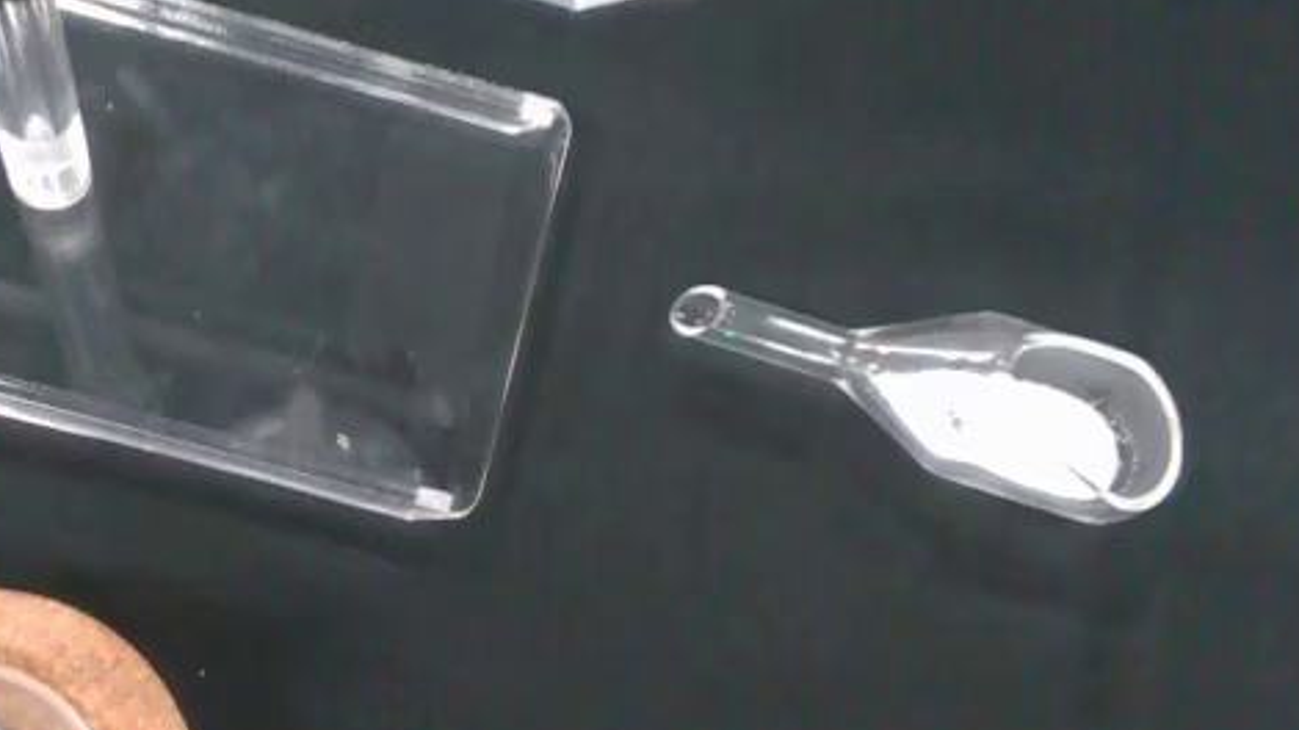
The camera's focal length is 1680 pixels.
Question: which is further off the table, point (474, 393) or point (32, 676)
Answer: Point (32, 676).

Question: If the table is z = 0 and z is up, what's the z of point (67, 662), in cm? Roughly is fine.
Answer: 3 centimetres.

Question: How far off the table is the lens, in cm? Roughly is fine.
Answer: 32 centimetres.

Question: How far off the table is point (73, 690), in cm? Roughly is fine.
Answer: 3 centimetres.

